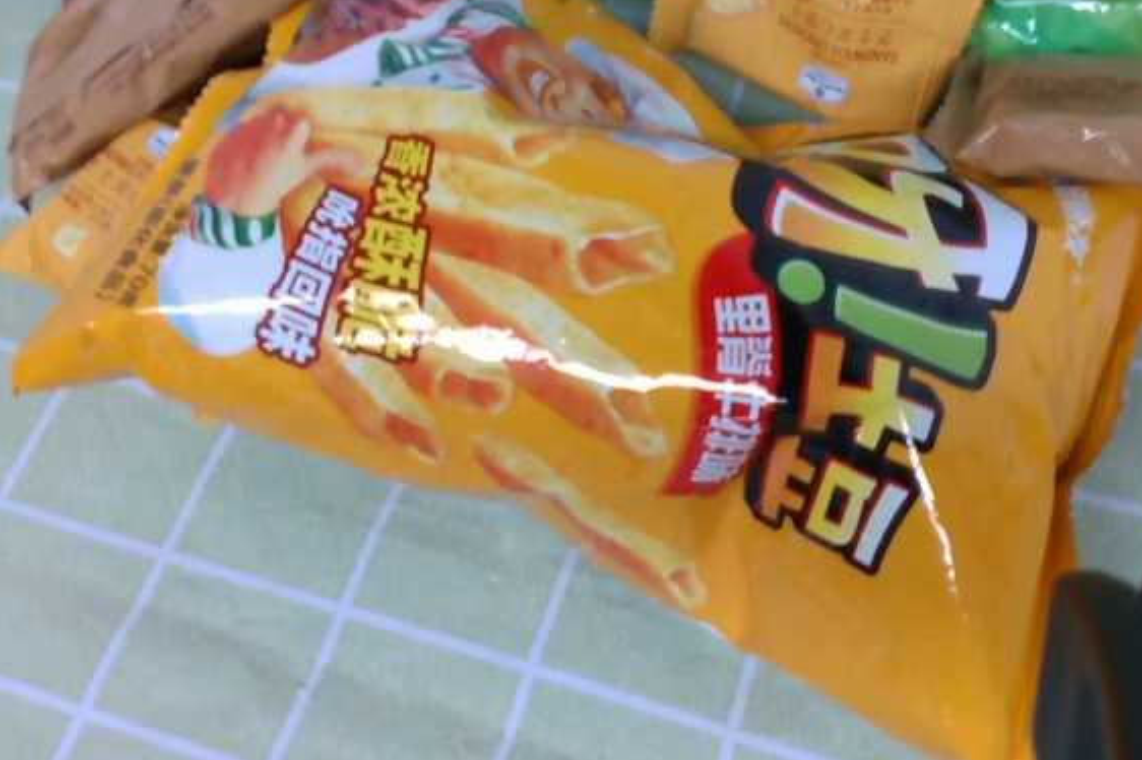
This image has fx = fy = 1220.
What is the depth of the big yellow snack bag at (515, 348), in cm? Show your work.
True size ≈ 21.0 cm
Opposite edges: (109, 245), (1068, 490)
Apparent size = √((1068 - 109)² + (490 - 245)²) = 990 px
Depth = focal length × true size / apparent size = 1220 × 21.0 / 990 = 25.9 cm
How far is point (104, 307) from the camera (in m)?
0.251
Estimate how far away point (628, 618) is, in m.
0.298
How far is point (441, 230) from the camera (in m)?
0.244
